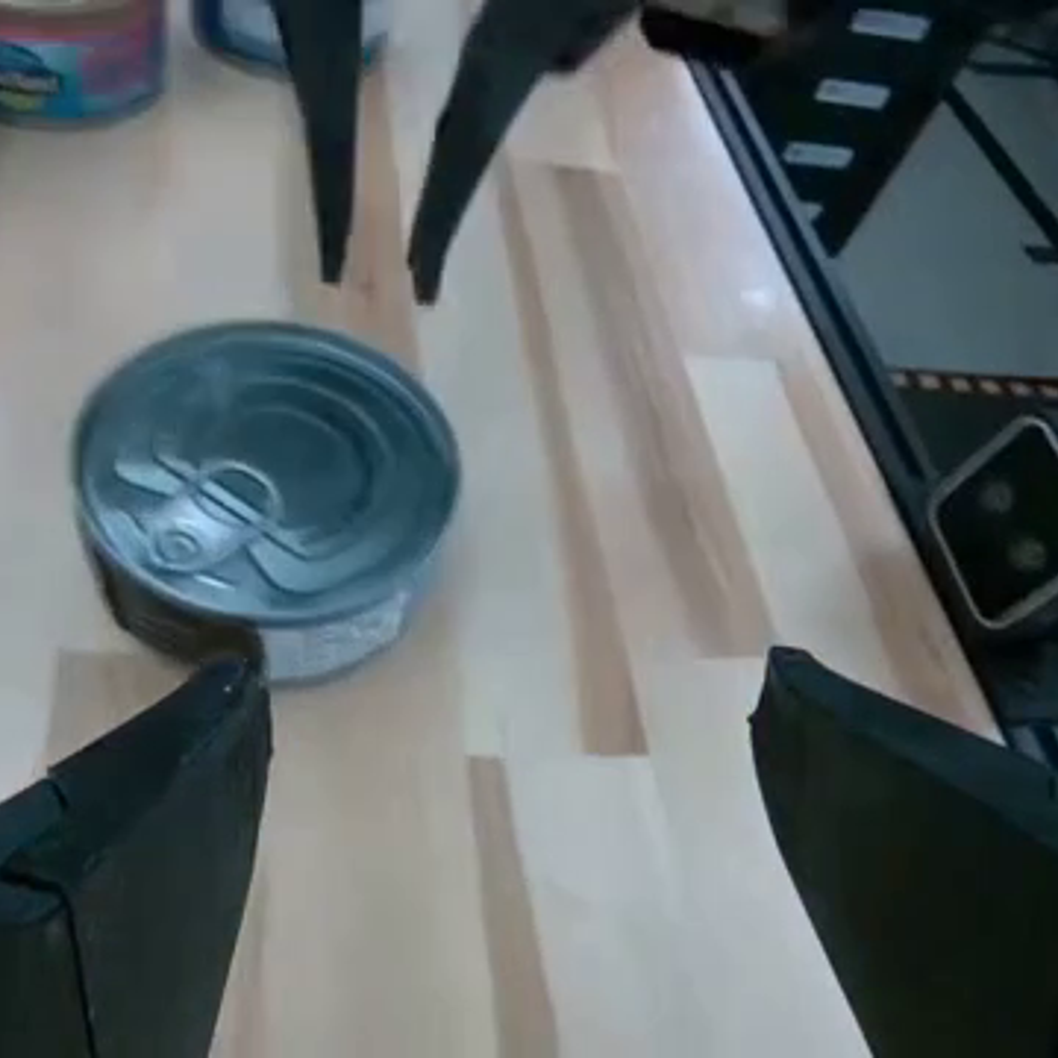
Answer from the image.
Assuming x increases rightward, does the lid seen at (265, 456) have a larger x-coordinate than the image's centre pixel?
no

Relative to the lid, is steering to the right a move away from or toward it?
away from

